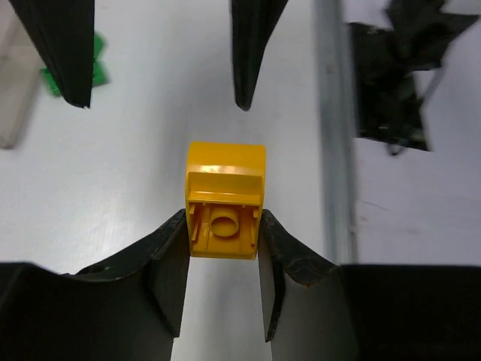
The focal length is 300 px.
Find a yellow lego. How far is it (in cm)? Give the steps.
Location: (226, 173)
Edges: (185, 198), (263, 202)
Apparent size = √((263 − 185)² + (202 − 198)²) = 78 px
True size ≈ 3.1 cm
Depth = focal length × true size ÷ apparent size = 300 × 3.1 ÷ 78 = 11.9 cm
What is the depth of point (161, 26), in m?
0.40
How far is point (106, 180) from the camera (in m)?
0.32
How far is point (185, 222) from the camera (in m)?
0.12
